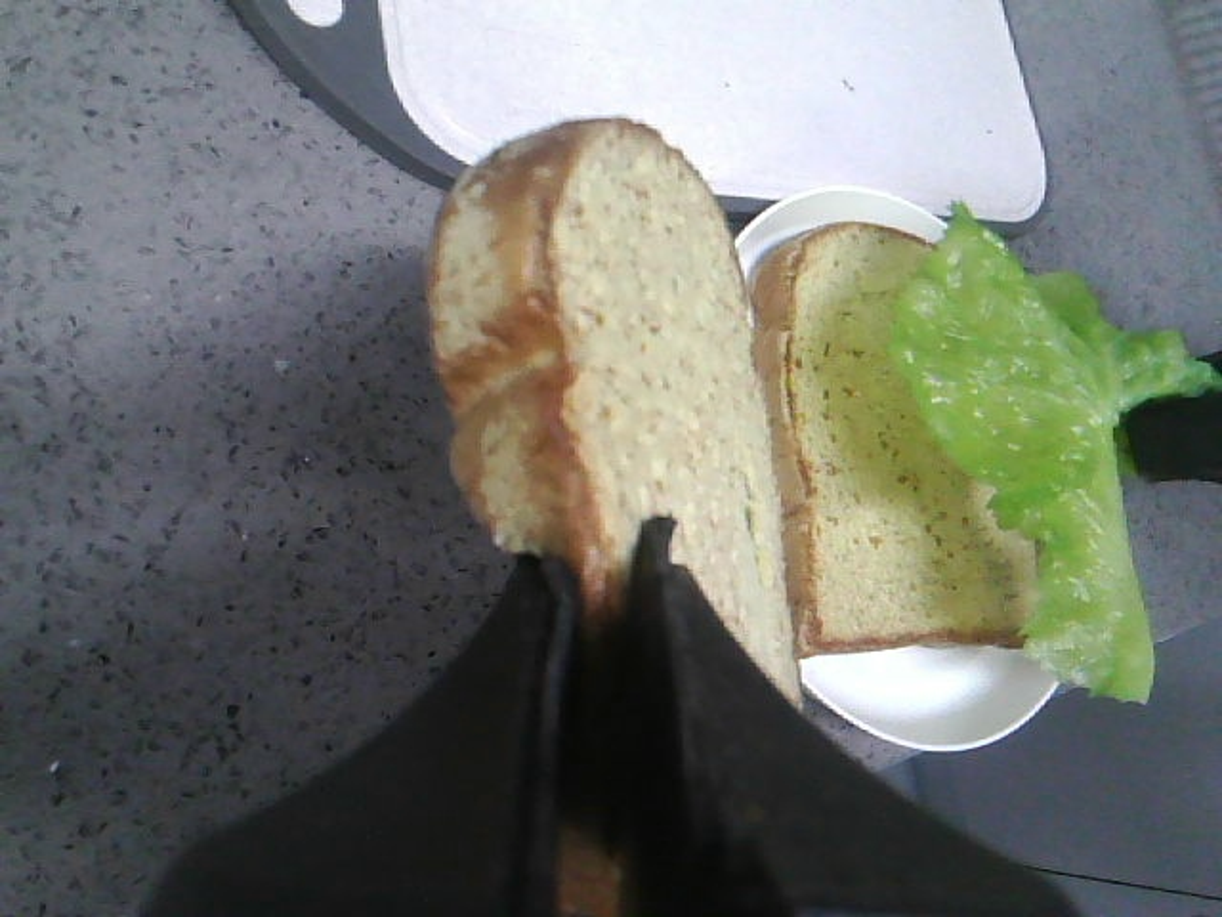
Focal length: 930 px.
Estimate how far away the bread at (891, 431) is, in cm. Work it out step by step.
Real span: about 13.7 cm
Opposite edges: (863, 226), (920, 643)
Span in the image = sqrt((920 - 863)^2 + (643 - 226)^2) = 421 px
Depth = focal length * real span / span in the image = 930 * 13.7 / 421 = 30.3 cm
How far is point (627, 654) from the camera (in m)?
0.111
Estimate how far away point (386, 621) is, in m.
0.222
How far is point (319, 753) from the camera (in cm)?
20.7
